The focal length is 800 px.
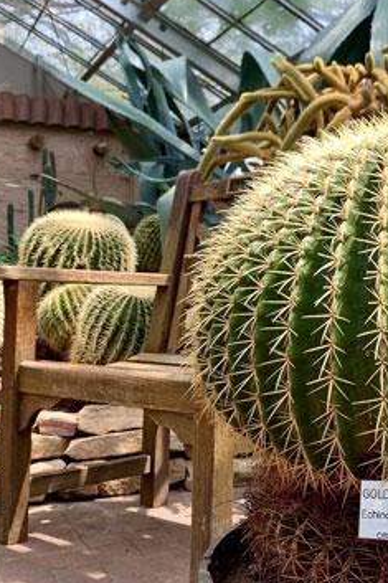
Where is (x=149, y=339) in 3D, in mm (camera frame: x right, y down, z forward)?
(-131, 141, 2383)

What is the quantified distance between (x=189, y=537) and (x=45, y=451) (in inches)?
24.1

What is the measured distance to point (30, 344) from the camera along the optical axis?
2159mm

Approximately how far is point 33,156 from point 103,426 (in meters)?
5.12

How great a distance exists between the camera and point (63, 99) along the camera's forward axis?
786 cm

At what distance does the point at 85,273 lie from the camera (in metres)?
2.10

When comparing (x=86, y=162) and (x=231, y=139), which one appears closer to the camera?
(x=231, y=139)

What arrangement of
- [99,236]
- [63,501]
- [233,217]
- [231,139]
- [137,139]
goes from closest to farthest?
[233,217] → [231,139] → [63,501] → [99,236] → [137,139]

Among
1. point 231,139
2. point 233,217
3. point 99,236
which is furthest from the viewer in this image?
point 99,236

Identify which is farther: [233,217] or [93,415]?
[93,415]

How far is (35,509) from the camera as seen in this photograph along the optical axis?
2447mm

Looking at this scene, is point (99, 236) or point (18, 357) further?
point (99, 236)

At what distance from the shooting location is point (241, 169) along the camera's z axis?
3.76 meters

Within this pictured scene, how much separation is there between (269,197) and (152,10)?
5.92 metres

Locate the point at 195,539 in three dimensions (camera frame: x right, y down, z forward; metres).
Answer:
(0.00, 0.50, 1.65)

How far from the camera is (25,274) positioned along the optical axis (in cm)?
208

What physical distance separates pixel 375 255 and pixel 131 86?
4.74 m

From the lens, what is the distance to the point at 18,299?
2170 mm

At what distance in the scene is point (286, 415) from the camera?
2.73 ft

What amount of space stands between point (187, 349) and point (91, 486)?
153 centimetres

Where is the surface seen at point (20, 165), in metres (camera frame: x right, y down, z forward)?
(-1.56, -1.13, 7.25)

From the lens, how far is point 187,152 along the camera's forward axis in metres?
4.55

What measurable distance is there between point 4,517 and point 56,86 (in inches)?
289
